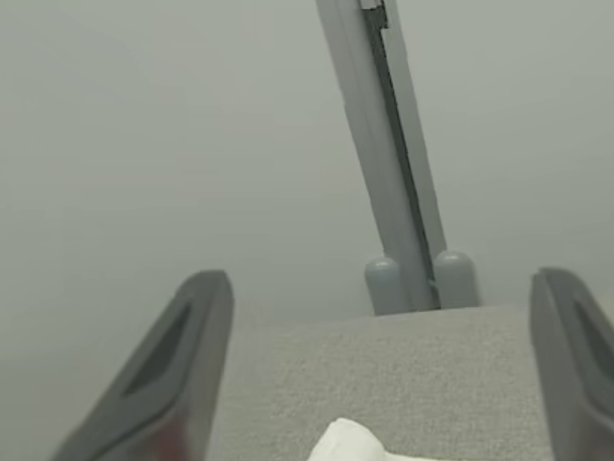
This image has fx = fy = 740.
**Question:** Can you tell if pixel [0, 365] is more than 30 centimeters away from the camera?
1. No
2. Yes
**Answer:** 2. Yes

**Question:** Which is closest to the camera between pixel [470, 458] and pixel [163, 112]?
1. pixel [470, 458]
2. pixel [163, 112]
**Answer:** 1. pixel [470, 458]

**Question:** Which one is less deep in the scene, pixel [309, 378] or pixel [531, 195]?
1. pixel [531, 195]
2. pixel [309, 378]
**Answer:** 2. pixel [309, 378]

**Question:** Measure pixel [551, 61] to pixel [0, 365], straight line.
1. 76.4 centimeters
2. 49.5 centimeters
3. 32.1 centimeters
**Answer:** 2. 49.5 centimeters

